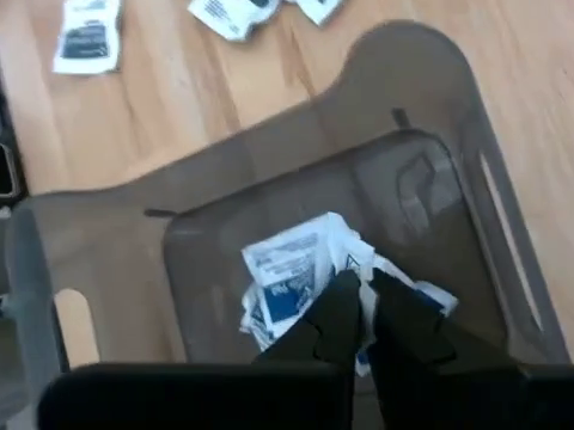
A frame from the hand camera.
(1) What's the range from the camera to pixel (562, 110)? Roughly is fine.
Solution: around 15 cm
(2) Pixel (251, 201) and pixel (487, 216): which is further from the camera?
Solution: pixel (251, 201)
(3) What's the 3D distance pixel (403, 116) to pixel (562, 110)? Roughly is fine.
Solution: around 7 cm
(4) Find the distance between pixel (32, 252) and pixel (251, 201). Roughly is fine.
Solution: around 10 cm
